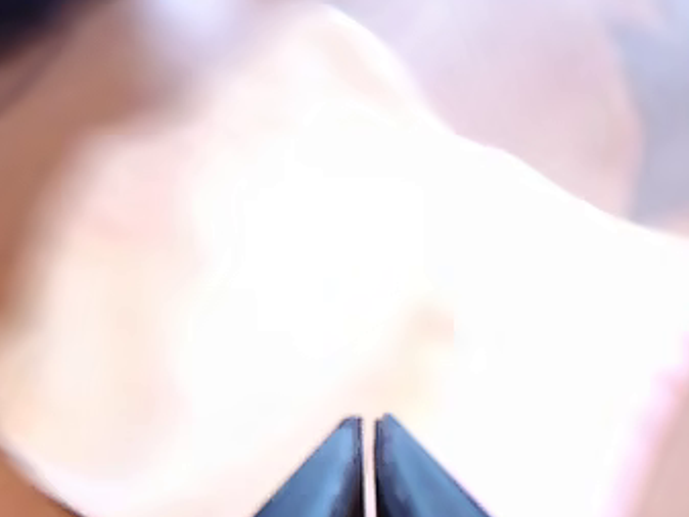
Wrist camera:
Operator: How far is the towel seen at x=344, y=297 from where the picture was taken? Give it in millimetres. Number only.
Robot: 387
Operator: From where this photo was taken, how far away is the spot at x=671, y=401? Give it in millimetres. Number only.
Robot: 358
Operator: From where the camera stands, is the spot at x=356, y=395 or the spot at x=612, y=172 closer?
Robot: spot at x=356, y=395
Operator: How far into the scene is the spot at x=3, y=426, counting from the camera? Give it in millimetres. Number only.
Robot: 346
